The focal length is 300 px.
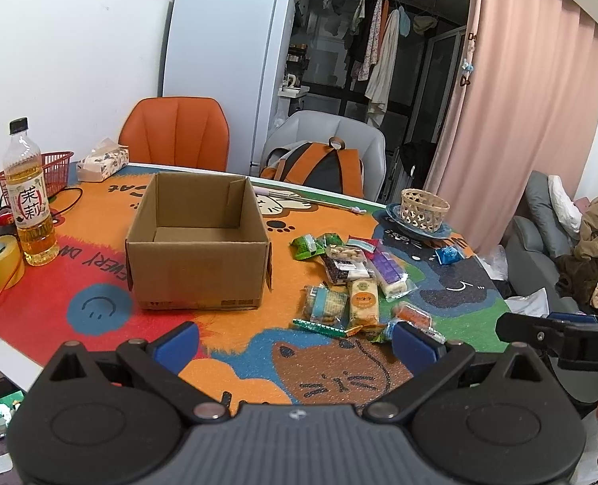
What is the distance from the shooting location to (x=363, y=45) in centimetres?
221.5

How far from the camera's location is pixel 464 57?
1.329 m

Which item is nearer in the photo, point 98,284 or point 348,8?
point 98,284

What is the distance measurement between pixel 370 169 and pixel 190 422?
1.055 metres

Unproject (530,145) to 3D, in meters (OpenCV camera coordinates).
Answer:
(1.632, -0.708, 1.543)

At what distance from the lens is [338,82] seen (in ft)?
10.266

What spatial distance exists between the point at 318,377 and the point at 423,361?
0.218 meters

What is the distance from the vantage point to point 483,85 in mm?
1380

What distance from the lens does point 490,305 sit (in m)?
0.453

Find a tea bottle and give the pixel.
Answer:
[31,199]

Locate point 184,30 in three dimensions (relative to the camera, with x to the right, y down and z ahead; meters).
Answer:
(-0.513, -0.968, 1.018)

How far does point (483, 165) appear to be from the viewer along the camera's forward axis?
5.384ft

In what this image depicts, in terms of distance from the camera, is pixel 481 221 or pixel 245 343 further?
pixel 481 221

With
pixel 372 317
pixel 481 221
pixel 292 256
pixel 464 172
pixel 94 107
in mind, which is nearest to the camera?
pixel 372 317

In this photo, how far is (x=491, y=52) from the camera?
49.62 inches

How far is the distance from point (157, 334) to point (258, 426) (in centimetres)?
29.6

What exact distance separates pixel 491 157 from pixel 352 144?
121.0 centimetres

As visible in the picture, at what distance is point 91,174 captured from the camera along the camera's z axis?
0.595 m
